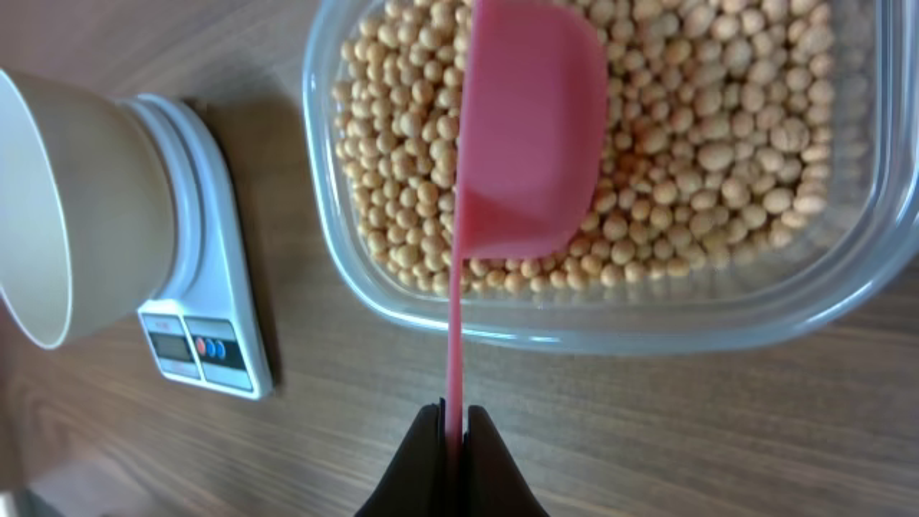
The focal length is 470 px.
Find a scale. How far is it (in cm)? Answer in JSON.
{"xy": [198, 322], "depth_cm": 33.7}
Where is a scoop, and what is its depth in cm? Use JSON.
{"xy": [534, 86], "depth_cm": 10.7}
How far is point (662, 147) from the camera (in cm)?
13.3
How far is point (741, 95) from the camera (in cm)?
12.2
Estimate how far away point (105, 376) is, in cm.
52.7
